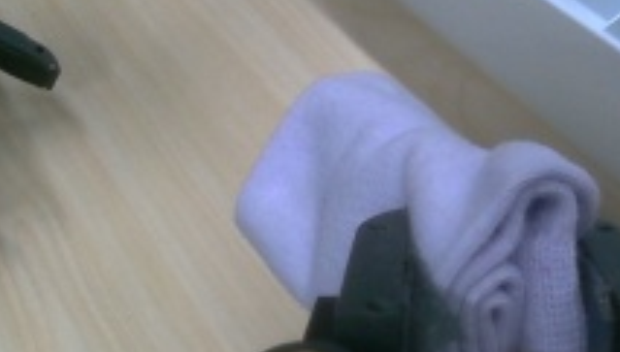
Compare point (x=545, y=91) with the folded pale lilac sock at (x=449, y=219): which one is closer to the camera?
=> That would be the folded pale lilac sock at (x=449, y=219).
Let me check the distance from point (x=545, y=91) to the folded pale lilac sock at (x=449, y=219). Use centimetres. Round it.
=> Estimated: 16 centimetres.
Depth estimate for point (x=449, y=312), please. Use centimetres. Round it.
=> Somewhere near 8 centimetres.
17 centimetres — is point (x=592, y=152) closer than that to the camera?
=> no
